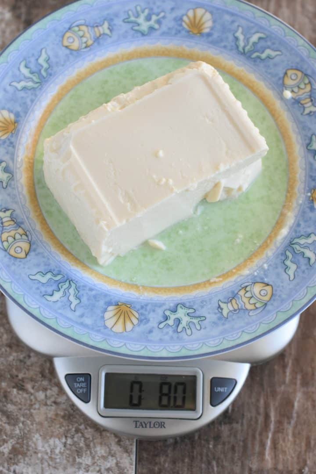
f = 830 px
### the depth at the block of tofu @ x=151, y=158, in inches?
17 inches

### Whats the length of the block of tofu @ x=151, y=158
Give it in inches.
4 inches

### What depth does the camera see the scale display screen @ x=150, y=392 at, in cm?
43 centimetres

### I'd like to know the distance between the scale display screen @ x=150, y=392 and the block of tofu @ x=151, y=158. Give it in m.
0.12 metres

